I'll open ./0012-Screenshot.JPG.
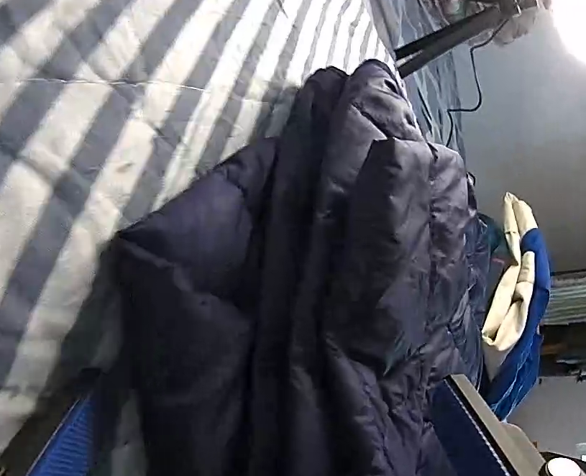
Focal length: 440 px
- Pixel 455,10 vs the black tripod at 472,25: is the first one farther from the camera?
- Yep
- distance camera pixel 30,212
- 9.8 cm
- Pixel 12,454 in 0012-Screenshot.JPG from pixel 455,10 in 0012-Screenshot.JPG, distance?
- 117.8 cm
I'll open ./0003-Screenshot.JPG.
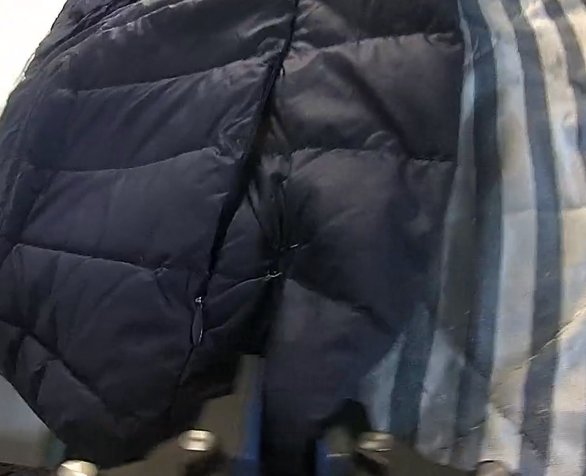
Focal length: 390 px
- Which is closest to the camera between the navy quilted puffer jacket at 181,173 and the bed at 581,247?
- The bed
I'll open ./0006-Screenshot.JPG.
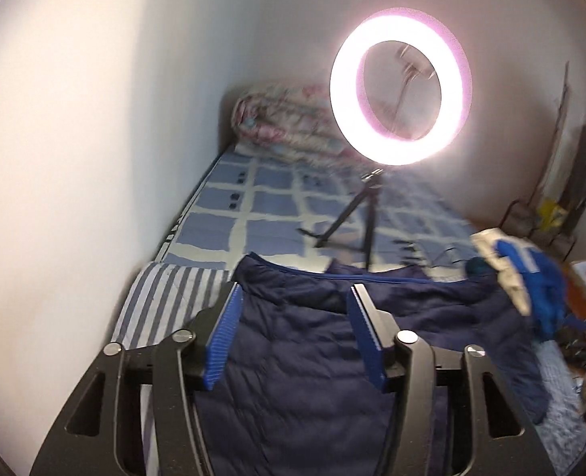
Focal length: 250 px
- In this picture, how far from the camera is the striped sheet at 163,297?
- 32.3 cm
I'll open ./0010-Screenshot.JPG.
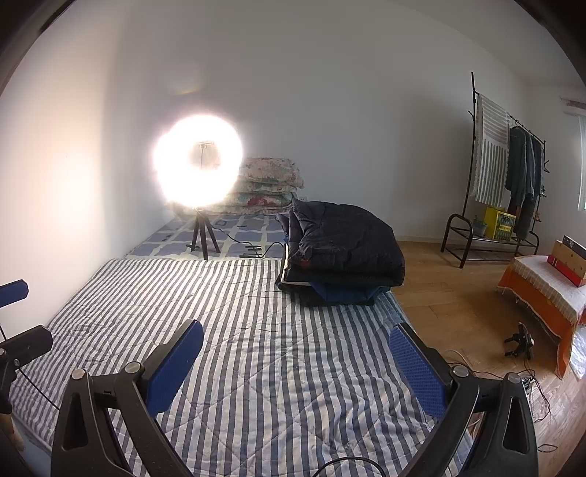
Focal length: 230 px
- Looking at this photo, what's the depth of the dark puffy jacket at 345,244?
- 51.6 cm
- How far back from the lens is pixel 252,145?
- 157.0 cm
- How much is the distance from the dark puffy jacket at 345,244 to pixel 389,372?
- 29.9 cm
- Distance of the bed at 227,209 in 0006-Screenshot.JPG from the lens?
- 59.2 cm
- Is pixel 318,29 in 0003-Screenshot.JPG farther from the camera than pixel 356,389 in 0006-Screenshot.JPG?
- Nope
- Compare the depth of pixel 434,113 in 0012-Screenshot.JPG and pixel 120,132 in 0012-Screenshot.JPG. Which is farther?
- Pixel 434,113 in 0012-Screenshot.JPG
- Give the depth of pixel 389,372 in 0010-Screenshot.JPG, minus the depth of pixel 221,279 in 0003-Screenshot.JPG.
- 21.4 cm
